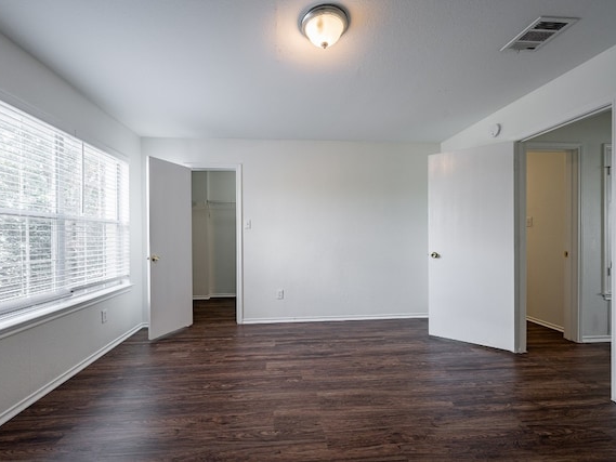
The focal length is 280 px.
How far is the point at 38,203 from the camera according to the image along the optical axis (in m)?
1.90

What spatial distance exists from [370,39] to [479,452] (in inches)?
94.2

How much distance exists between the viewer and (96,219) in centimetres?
257

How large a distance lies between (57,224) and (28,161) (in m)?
0.49

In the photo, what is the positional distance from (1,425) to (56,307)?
719 millimetres

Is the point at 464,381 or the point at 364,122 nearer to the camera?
the point at 464,381

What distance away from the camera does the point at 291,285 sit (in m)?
3.61

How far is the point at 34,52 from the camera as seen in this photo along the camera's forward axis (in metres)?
1.80

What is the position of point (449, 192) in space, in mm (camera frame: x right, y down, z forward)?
(1507, -415, 3085)

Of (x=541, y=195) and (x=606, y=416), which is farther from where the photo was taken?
(x=541, y=195)

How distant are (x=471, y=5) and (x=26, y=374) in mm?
3440

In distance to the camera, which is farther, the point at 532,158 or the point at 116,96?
the point at 532,158

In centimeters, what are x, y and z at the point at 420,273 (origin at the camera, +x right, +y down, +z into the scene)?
(149, 56, 382)

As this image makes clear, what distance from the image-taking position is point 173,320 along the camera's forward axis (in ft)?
10.4

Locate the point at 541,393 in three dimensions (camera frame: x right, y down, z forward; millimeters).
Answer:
(1657, 1156, 2080)

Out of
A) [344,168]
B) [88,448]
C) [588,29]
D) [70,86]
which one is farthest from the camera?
[344,168]

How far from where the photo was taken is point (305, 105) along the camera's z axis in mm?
2625

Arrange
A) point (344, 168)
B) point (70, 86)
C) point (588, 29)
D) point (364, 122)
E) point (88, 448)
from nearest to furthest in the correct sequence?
1. point (88, 448)
2. point (588, 29)
3. point (70, 86)
4. point (364, 122)
5. point (344, 168)

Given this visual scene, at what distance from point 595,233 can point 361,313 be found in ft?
8.53

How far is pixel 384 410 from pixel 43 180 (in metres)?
2.83

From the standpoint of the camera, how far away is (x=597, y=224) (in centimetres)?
304

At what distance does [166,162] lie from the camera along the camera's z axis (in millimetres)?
3087

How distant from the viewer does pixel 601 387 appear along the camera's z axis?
2.15 meters
